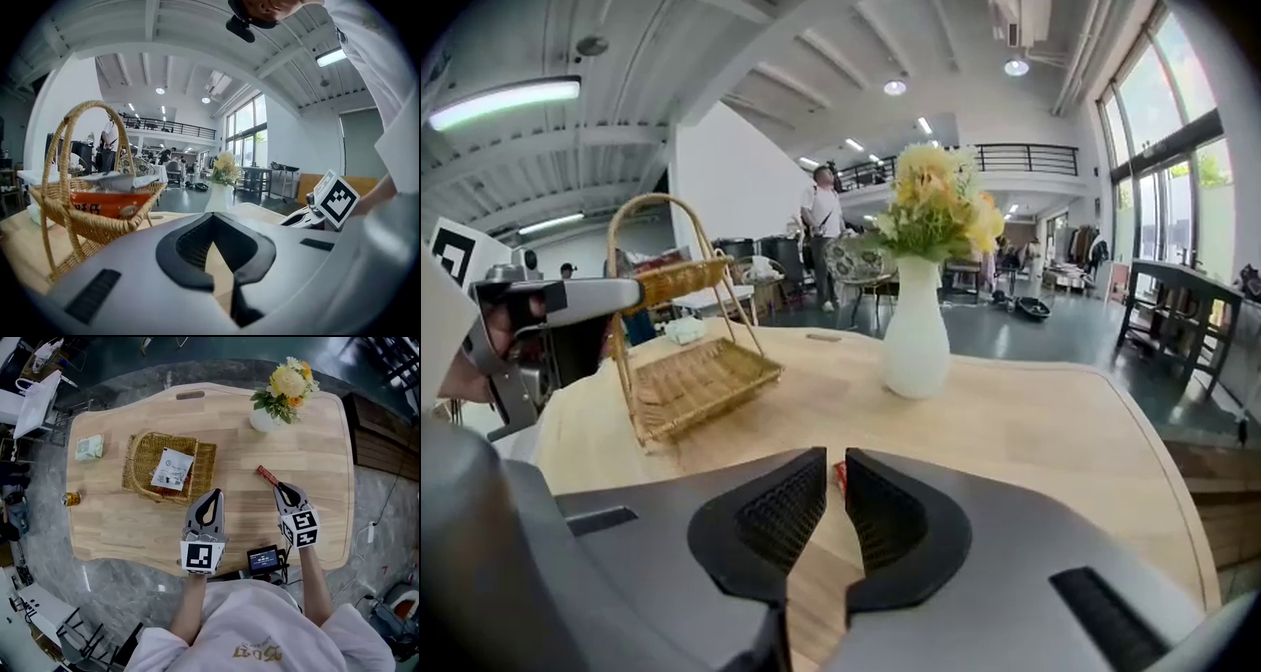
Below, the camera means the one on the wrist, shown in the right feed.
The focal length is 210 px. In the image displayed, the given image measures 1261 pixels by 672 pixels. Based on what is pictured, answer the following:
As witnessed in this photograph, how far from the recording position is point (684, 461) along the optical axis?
20.9cm

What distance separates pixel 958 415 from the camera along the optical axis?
0.260 metres

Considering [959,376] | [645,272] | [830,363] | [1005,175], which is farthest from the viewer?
[1005,175]

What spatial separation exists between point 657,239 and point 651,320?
2.113 m

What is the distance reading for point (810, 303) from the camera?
10.096 feet

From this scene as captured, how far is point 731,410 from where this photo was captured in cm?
30.6

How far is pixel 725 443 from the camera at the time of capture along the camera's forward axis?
241 millimetres

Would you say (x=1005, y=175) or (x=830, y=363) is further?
(x=1005, y=175)

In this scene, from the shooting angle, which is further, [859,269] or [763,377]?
[859,269]

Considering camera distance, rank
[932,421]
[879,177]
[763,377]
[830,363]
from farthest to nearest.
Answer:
1. [879,177]
2. [830,363]
3. [763,377]
4. [932,421]

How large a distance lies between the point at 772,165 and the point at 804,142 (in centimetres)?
361.5

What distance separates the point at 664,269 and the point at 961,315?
7.790 feet

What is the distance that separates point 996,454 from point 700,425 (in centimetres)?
39.1

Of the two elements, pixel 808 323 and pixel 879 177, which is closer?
pixel 808 323

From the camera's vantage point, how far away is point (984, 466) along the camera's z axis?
18.1cm

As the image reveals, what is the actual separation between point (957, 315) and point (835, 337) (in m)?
1.936

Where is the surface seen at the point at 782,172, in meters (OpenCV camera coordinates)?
(-1.051, -2.951, 3.291)

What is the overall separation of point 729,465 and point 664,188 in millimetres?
4340

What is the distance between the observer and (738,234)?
2706 millimetres

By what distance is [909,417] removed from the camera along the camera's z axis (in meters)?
0.269

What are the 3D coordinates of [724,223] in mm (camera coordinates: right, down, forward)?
(-1516, -1481, 2453)

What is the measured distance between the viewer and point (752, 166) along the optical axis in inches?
106.09

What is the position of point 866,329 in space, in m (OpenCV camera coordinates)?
(0.229, -0.056, 1.860)
